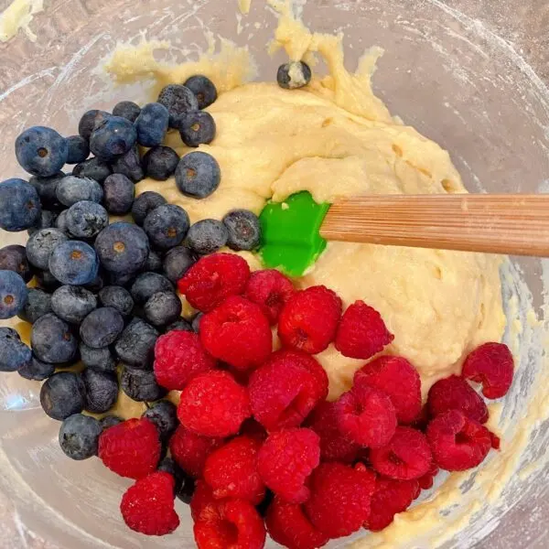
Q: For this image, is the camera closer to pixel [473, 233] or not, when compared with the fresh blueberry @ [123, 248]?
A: Yes
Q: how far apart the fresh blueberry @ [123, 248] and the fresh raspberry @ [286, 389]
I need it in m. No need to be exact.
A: About 0.07 meters
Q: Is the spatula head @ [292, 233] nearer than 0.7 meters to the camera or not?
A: Yes
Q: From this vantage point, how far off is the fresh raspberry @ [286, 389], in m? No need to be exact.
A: About 0.27 meters
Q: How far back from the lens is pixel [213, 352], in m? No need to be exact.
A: About 0.28 meters
